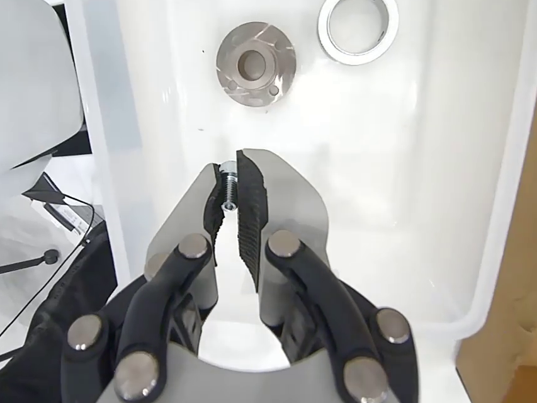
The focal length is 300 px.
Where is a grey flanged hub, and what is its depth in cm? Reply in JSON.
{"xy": [255, 64], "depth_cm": 19.4}
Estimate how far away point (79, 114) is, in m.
0.32
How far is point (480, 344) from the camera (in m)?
0.23
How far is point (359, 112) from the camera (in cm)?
21.2
